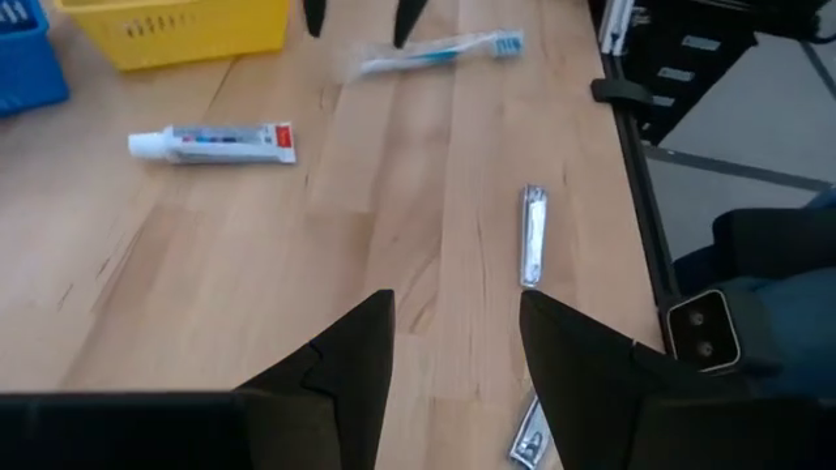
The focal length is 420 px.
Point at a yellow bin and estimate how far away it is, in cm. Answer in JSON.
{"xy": [149, 33], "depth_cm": 29.8}
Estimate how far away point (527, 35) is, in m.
0.43
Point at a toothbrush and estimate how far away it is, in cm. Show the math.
Pixel: (500, 43)
Edges: (364, 60), (523, 41)
Span in pixels = √((523 - 364)² + (60 - 41)²) = 160 px
Actual span ≈ 14.9 cm
Distance from the camera = focal length · actual span / span in pixels = 420 · 14.9 / 160 = 39.1 cm
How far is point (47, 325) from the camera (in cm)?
22.0
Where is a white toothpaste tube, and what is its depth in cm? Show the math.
Pixel: (190, 144)
Edges: (212, 127), (212, 163)
Span in pixels = 163 - 127 = 36 px
Actual span ≈ 2.5 cm
Distance from the camera = focal length · actual span / span in pixels = 420 · 2.5 / 36 = 29.2 cm
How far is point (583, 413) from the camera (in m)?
0.07
